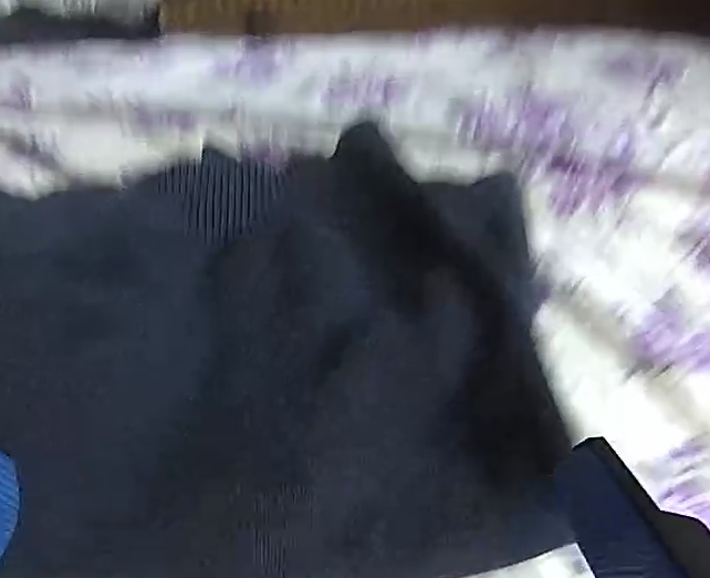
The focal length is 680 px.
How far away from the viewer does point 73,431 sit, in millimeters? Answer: about 208 mm
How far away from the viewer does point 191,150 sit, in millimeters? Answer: about 348 mm
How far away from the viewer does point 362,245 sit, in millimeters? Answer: about 283 mm
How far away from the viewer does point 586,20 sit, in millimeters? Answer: about 586 mm
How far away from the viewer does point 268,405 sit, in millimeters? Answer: about 223 mm
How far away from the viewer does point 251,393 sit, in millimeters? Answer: about 227 mm
